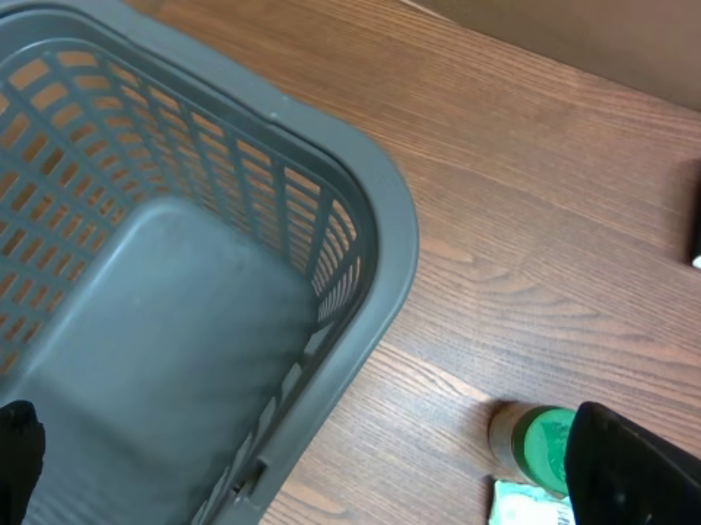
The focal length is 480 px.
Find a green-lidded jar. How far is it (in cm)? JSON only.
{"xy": [529, 430], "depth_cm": 37.7}
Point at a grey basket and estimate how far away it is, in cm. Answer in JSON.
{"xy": [116, 234], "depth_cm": 50.3}
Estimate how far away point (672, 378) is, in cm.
45.4
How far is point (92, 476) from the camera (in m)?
0.455
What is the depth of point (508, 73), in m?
0.543
